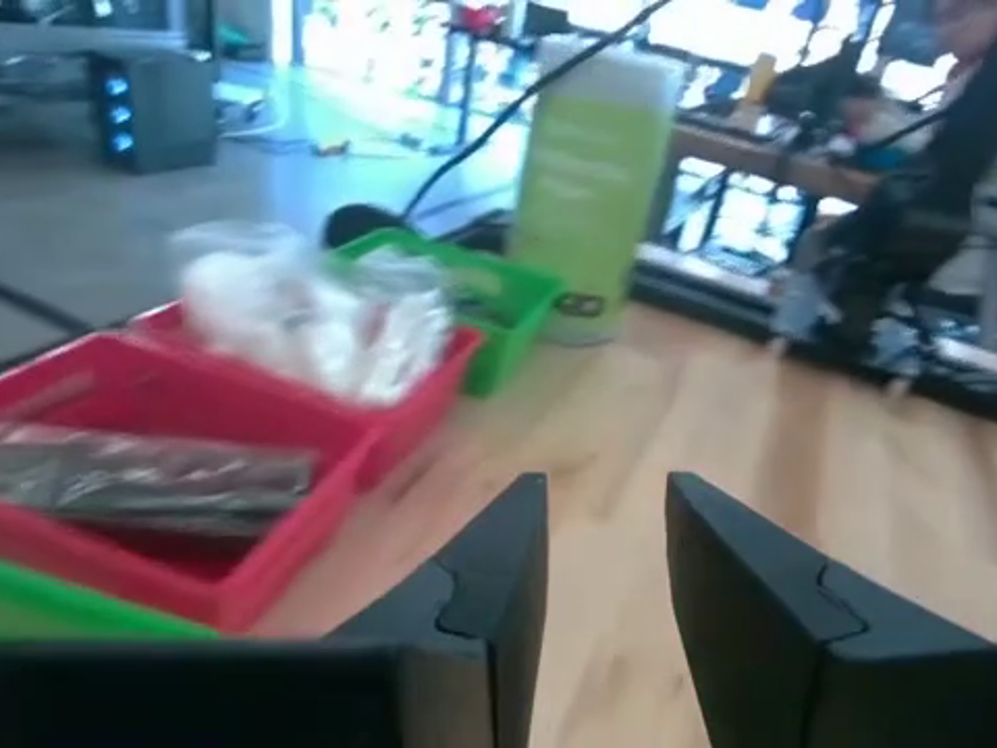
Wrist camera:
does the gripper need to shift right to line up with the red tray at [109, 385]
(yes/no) no
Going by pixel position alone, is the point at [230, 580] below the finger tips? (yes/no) Yes.
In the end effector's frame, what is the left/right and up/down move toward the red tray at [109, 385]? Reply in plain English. It's 22.6 centimeters to the left and 5.7 centimeters down in the gripper's frame.
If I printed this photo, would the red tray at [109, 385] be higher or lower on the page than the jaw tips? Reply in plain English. In the photo, the red tray at [109, 385] appears higher than the jaw tips.
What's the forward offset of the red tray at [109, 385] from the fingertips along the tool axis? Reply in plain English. The red tray at [109, 385]: 20.5 centimeters.
